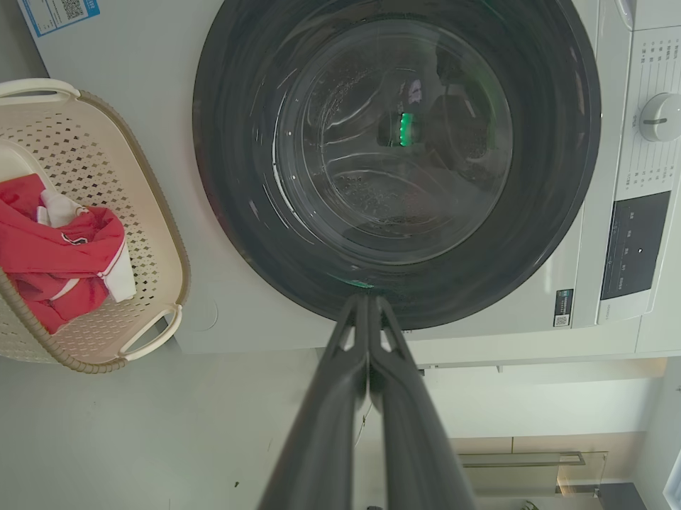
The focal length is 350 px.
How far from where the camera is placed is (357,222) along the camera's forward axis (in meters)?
0.508

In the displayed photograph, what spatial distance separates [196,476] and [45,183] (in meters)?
0.605

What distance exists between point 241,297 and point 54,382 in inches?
10.15

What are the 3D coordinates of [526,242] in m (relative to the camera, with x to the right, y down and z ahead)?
(0.229, -0.015, 0.405)

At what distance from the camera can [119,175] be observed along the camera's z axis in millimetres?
468

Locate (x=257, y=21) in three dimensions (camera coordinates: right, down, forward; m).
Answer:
(-0.088, -0.253, 0.390)

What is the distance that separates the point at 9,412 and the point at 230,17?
508 mm

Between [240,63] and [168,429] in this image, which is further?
[168,429]

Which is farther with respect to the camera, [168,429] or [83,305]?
[168,429]

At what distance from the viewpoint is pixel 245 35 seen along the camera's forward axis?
39.7cm

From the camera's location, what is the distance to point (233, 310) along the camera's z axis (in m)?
0.596

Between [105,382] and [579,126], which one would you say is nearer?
[579,126]

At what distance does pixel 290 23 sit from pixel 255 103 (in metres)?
0.095

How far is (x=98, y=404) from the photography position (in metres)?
0.515

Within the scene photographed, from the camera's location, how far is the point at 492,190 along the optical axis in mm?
425

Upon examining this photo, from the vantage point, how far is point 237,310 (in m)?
0.593

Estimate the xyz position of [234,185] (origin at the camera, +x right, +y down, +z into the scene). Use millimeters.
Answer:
(-133, -88, 459)

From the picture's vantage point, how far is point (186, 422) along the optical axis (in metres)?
0.696

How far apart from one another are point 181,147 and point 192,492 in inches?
26.11

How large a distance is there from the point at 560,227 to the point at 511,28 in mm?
220

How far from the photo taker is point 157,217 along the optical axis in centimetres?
49.3
